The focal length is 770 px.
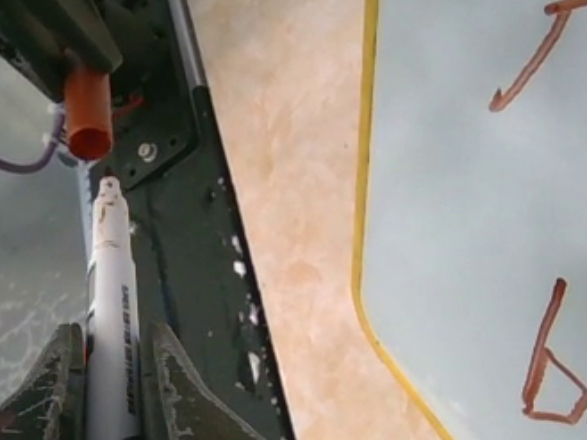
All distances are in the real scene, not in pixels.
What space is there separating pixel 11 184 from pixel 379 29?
18.21 inches

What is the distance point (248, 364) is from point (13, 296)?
0.810 ft

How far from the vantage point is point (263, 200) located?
0.466 meters

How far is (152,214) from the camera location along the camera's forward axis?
0.517 meters

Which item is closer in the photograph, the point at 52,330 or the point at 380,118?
the point at 380,118

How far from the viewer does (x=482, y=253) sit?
10.14 inches

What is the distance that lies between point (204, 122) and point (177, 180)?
0.142 ft

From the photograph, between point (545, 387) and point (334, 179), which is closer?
point (545, 387)

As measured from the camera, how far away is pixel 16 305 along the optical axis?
1.890ft

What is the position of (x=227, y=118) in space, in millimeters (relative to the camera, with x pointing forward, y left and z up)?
(508, 45, 66)

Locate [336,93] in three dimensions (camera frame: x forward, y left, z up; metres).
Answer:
(0.458, -0.022, 0.073)

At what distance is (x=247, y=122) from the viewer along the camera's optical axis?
19.51 inches

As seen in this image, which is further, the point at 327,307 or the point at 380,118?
the point at 327,307

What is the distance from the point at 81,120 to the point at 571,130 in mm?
119

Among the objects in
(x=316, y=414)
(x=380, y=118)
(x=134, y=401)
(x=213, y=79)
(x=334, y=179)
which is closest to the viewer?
(x=134, y=401)

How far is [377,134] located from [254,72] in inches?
9.09

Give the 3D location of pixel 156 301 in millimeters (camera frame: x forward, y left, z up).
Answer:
(487, 88, -53)

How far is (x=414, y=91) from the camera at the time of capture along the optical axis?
259 millimetres

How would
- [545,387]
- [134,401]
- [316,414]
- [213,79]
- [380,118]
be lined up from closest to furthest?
[134,401] < [545,387] < [380,118] < [316,414] < [213,79]

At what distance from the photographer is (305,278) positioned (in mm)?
429

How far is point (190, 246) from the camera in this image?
48.7 centimetres

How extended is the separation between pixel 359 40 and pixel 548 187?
0.860 ft

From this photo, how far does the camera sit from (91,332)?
0.129m
